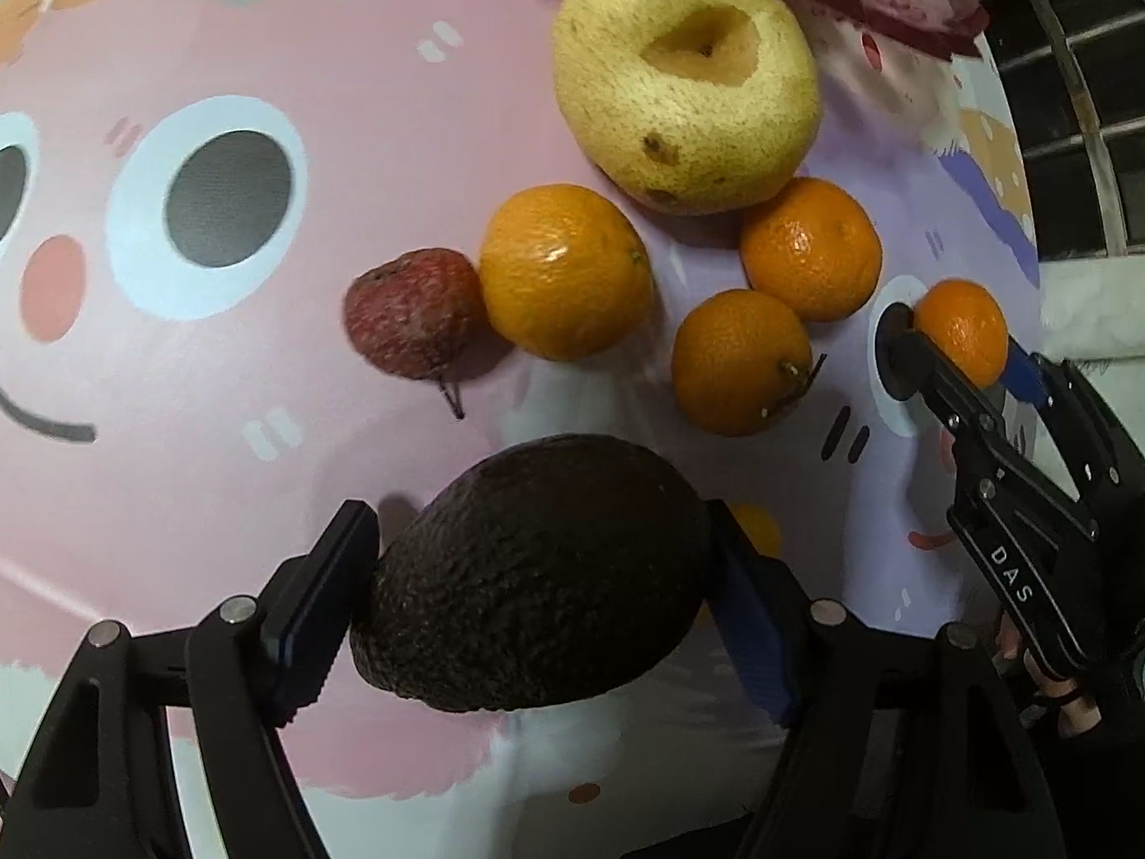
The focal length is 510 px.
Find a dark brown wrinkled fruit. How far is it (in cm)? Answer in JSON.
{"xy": [412, 312], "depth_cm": 10.1}
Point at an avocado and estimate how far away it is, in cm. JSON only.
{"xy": [554, 573], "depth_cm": 8.0}
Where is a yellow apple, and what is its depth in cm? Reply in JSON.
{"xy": [683, 69], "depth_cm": 9.2}
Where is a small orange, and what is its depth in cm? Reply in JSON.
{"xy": [811, 248], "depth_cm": 11.8}
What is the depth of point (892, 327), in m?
0.165
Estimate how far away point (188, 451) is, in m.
0.117
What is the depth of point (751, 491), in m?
0.151
